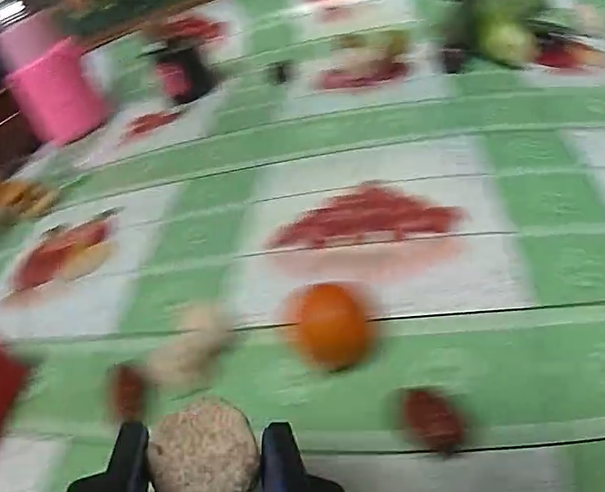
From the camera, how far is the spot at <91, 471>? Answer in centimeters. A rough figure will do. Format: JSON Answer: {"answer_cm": 17}
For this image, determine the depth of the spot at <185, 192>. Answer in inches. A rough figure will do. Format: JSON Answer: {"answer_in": 13}
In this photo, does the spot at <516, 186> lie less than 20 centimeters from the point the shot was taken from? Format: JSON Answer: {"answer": false}
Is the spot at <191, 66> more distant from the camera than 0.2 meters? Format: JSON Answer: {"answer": true}
